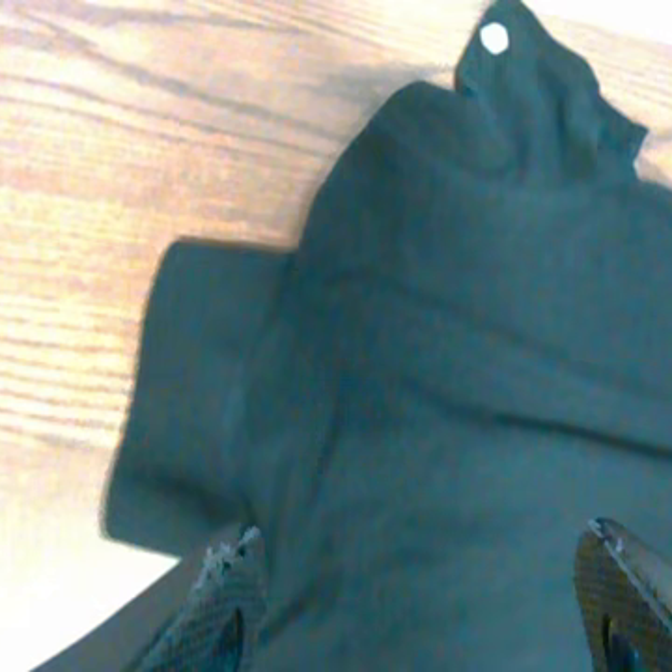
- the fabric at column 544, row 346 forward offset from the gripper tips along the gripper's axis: 27 centimeters
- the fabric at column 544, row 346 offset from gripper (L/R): 8 centimeters to the right
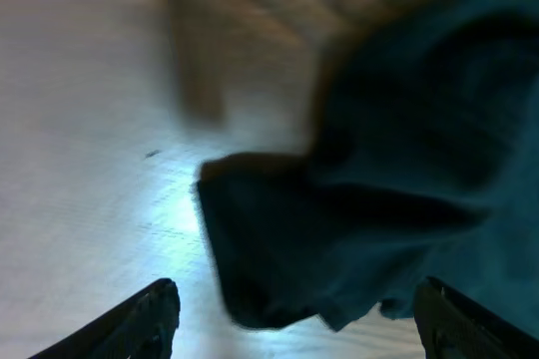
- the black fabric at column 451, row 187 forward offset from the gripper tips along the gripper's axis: 5 centimeters
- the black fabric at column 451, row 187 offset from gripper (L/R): 6 centimeters to the right
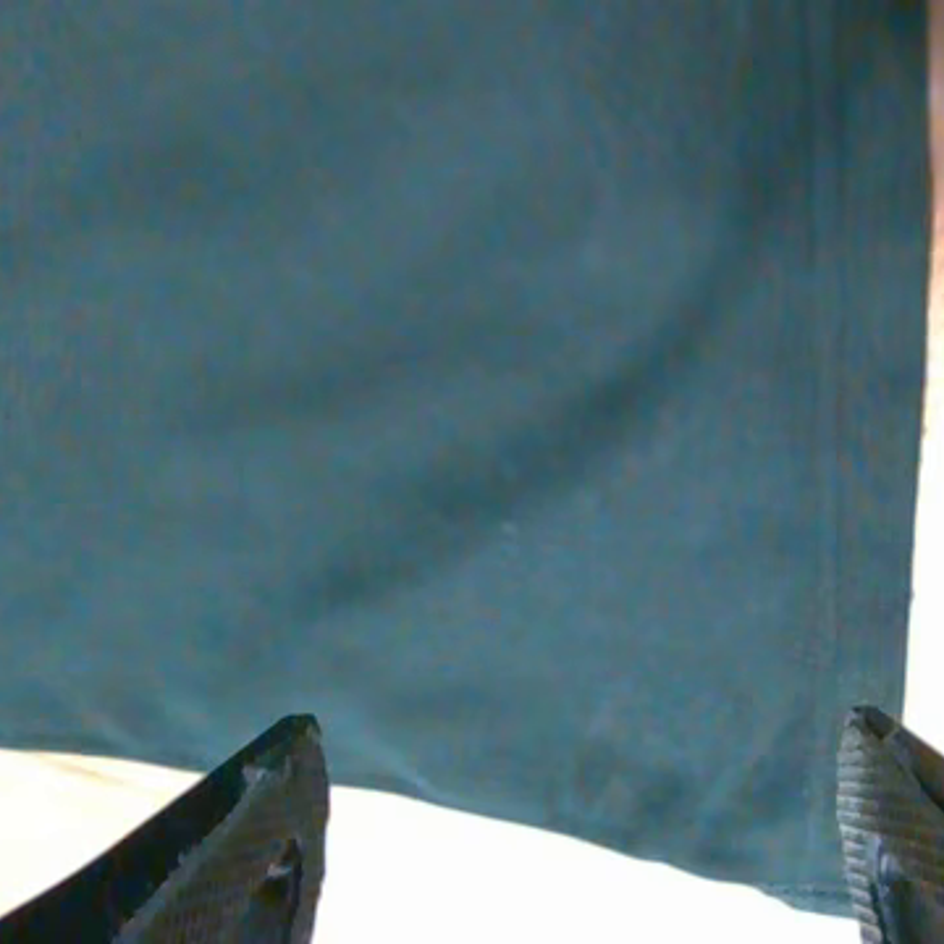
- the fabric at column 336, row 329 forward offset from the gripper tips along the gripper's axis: 12 centimeters
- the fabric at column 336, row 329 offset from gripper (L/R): 6 centimeters to the left
